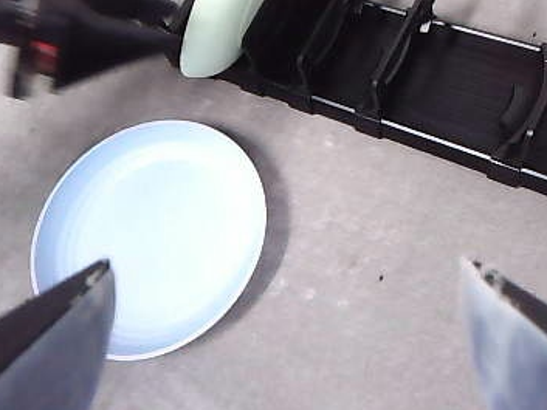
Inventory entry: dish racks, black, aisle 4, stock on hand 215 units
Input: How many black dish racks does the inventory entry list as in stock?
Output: 215 units
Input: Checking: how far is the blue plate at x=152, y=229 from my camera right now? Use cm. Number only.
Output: 59.0
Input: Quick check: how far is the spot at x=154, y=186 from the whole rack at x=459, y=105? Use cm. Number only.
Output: 26.5
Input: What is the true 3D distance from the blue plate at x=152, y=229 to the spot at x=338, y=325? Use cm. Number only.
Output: 17.8
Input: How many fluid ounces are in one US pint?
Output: 16 fluid ounces
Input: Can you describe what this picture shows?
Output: A pale blue plate lies on a grey surface near a black rack that has a pale green dish in it, with gripper fingers at the edges of the view.
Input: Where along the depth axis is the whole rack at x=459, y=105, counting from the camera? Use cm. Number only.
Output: 55.0
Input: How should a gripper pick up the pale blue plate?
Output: Gently, by its rim
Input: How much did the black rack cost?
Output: I can't tell its price from a photo.
